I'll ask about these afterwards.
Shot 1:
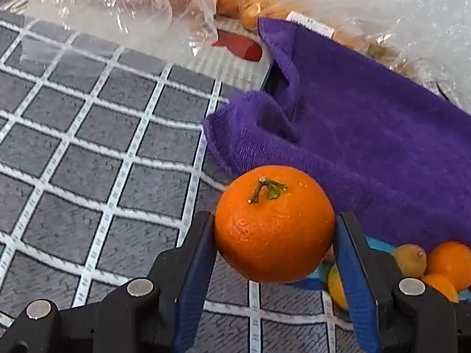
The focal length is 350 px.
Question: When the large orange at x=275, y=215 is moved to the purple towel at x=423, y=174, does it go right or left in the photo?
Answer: right

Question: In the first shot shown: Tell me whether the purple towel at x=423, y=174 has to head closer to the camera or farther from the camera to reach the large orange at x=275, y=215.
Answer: closer

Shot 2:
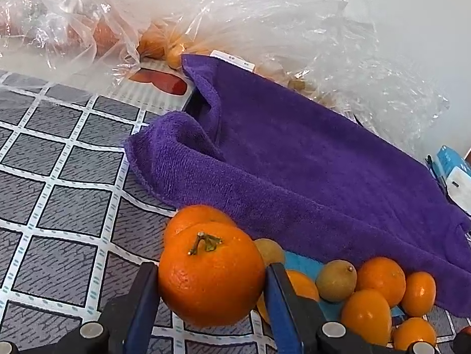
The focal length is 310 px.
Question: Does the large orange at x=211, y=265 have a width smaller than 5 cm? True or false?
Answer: True

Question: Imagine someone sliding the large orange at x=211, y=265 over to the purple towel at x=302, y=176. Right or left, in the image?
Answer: right

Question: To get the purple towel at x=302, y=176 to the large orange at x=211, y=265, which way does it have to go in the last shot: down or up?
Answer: down

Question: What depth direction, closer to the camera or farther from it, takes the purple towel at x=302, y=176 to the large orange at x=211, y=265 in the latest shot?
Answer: closer

